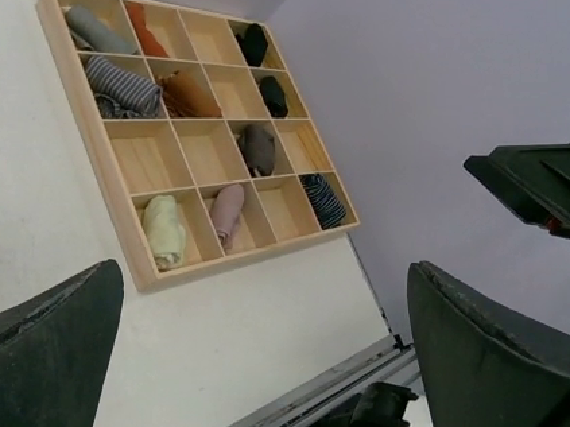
please estimate depth for point column 51, row 139 ~677mm.
Which of point column 313, row 245 and point column 569, row 411 is the camera farther from? Point column 313, row 245.
what depth is point column 282, row 134 at ~991mm.
Is point column 554, row 162 farther from the camera than point column 372, row 208? No.
Looking at this photo, what's the depth of point column 169, row 356? ~660mm.
Between point column 569, row 411 and point column 169, row 356, what's the distance? ~639mm.
